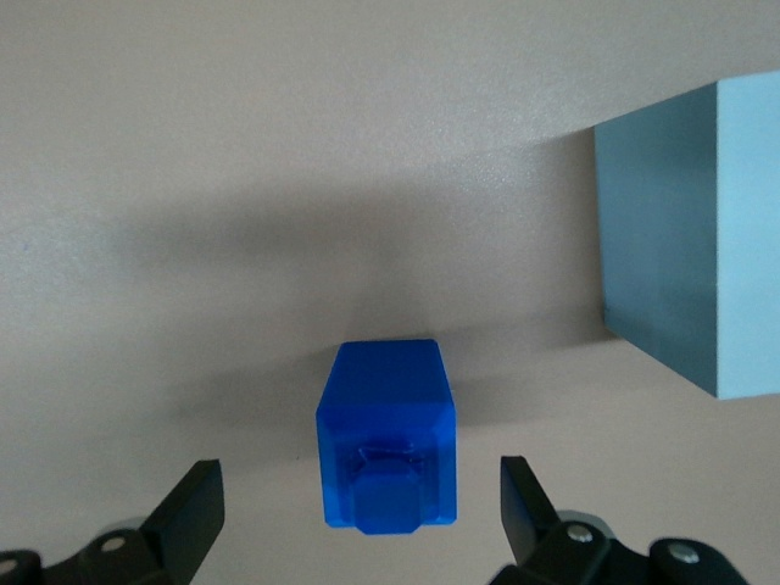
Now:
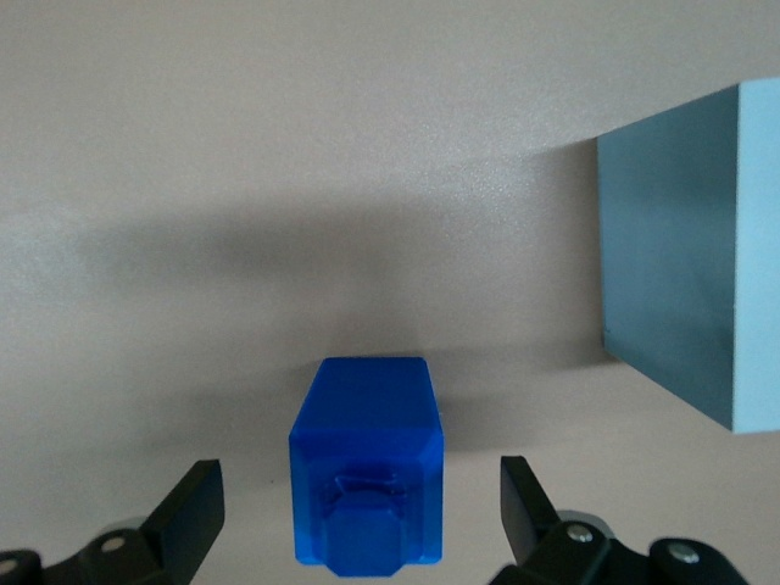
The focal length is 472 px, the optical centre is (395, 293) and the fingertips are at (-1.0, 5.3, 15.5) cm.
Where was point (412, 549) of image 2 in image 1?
[430, 510]
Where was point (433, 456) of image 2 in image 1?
[446, 428]
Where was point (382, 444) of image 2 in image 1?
[400, 418]
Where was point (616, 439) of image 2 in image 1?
[617, 410]
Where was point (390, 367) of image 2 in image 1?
[404, 349]
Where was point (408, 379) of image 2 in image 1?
[422, 360]
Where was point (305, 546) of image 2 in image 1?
[333, 511]
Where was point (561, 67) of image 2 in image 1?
[558, 61]
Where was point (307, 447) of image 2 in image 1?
[332, 423]
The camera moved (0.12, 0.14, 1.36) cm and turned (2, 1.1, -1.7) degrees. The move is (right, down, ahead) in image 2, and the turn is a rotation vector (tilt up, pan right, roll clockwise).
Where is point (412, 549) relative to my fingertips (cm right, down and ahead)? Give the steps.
Same point in image 1: (430, 510)
Lens distortion: small
Without the rotation = (430, 510) rotated by (-2, -1.1, 1.7) degrees = (415, 531)
Shift in y = 531 - 549 = -18 px
Pixels from centre = 531 - 293 = 238 px
Depth = (focal length × move down - pixels from centre × move ahead) / shift = (472 × 0.14 - 238 × 1.36) / (-18) = (66.08 - 323.68) / (-18) = -257.6 / (-18) = 14.3 cm
Right of the camera = (x - centre x) × depth / focal length = (412 - 395) × 14.3 / 472 = 0.5 cm
Down from the camera = (y - centre y) × depth / focal length = (549 - 293) × 14.3 / 472 = 7.8 cm
From the fingertips = (right, down, depth) - fingertips = (0.5, 7.8, 14.3) - (-1.0, 5.3, 15.5) = (1.5, 2.5, -1.2) cm
If I closed now, would that point be between the fingertips? no
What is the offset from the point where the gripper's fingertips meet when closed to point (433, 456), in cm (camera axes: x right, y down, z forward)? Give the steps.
Same point in image 1: (446, 428)
Lens distortion: small
Without the rotation = (446, 428) rotated by (-2, -1.1, 1.7) degrees = (433, 447)
Shift in y = 447 - 456 = -9 px, too small to triangulate
Depth by eye ≈ 13.7 cm
Right of the camera = (x - centre x) × depth / focal length = (433 - 395) × 13.7 / 472 = 1.1 cm
Down from the camera = (y - centre y) × depth / focal length = (456 - 293) × 13.7 / 472 = 4.7 cm
From the fingertips = (right, down, depth) - fingertips = (1.1, 4.7, 13.7) - (-1.0, 5.3, 15.5) = (2.1, -0.6, -1.8) cm
If I closed now, would that point be between the fingertips? maybe
